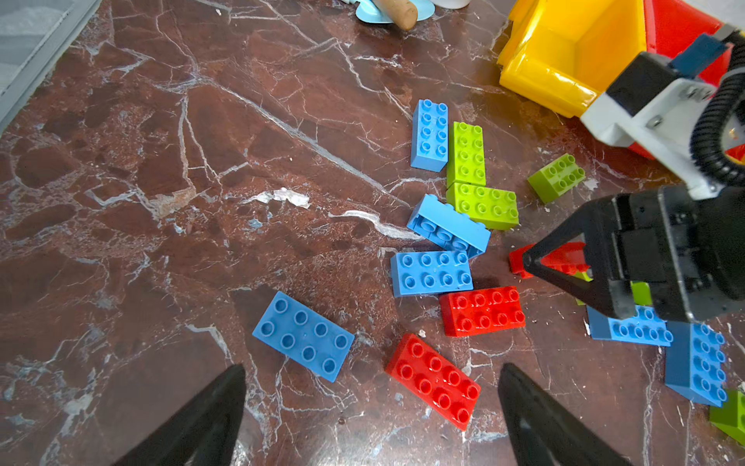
After swapping the positions of the lime green lego at (560, 175) and the red lego at (433, 379) in an editor, which side of the lime green lego at (560, 175) is the red lego at (433, 379) on, left or right? Answer: Right.
Is a left pan the correct fix for the lime green lego at (560, 175) being off-centre? Answer: No.
Which side of the frame, left or right, would you cut away to lose the red lego at (433, 379) while keeping the blue brick at (301, 334)? Answer: Right.
Sweeping your eyes right to left across the picture, which one do you see second, the blue lego at (435, 272) or the blue brick at (301, 334)? Answer: The blue brick.
